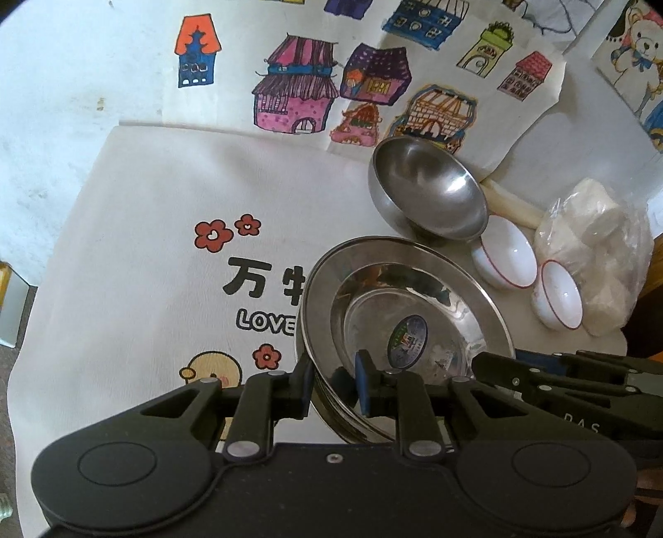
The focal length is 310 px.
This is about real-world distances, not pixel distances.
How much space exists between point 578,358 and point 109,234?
367mm

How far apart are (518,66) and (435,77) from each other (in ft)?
0.281

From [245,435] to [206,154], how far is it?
27.8 cm

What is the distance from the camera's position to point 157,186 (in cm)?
23.5

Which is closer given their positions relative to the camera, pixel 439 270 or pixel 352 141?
pixel 439 270

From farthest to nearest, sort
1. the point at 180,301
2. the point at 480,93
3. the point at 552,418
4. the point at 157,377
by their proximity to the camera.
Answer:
the point at 480,93 → the point at 180,301 → the point at 157,377 → the point at 552,418

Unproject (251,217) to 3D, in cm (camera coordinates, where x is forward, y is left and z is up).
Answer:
(25.1, 7.0, 5.7)

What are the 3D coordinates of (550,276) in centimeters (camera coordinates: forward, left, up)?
(30.7, -26.0, 1.2)

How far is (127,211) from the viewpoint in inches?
8.55

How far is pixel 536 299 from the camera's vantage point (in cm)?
28.8

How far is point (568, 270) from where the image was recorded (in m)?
0.315

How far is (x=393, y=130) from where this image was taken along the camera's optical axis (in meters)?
0.287

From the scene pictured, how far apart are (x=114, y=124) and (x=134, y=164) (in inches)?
3.46

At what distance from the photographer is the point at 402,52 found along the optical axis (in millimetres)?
205

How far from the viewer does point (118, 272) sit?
19.7 centimetres

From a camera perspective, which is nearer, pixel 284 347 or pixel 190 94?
pixel 284 347

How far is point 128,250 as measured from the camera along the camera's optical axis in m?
0.205
